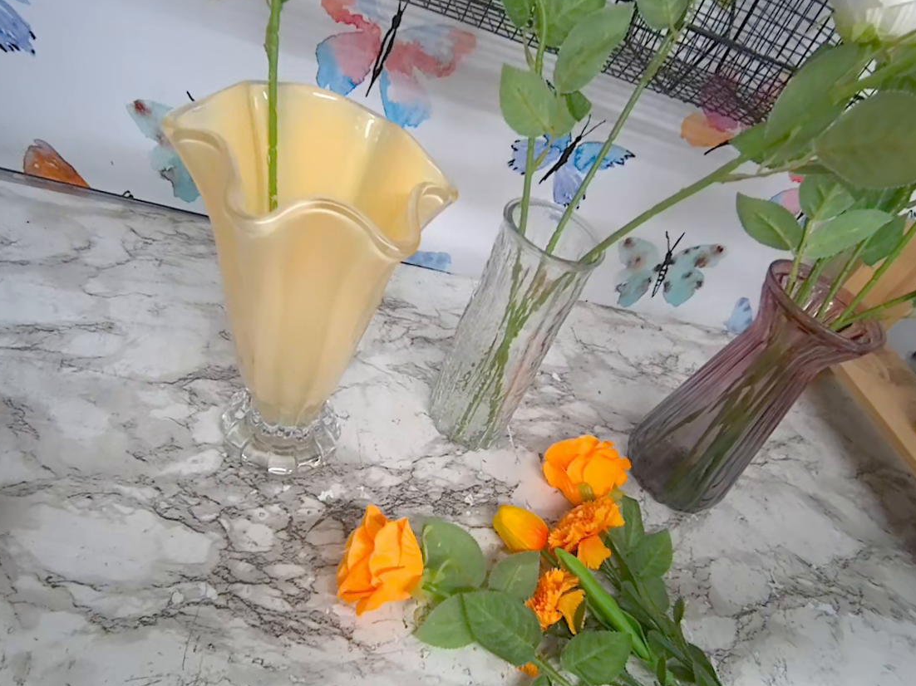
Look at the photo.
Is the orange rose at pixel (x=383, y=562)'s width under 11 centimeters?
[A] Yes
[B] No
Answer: A
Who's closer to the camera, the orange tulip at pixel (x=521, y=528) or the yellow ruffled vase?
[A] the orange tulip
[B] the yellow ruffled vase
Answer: B
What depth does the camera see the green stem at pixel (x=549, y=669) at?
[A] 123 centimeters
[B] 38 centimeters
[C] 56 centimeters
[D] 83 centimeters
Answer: B
